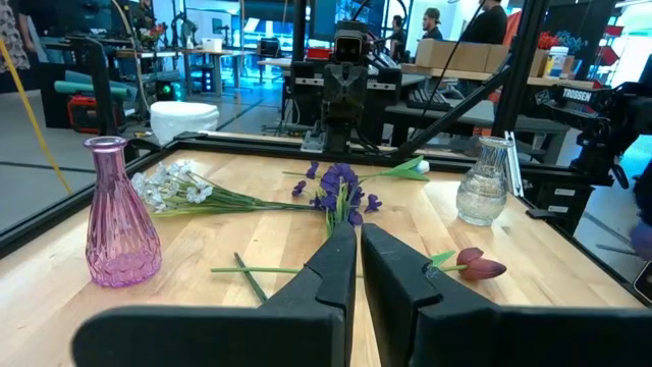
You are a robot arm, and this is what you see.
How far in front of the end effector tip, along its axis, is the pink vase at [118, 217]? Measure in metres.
0.190
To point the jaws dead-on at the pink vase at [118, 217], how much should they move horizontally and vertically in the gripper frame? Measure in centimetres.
left 21.4; down 8.0
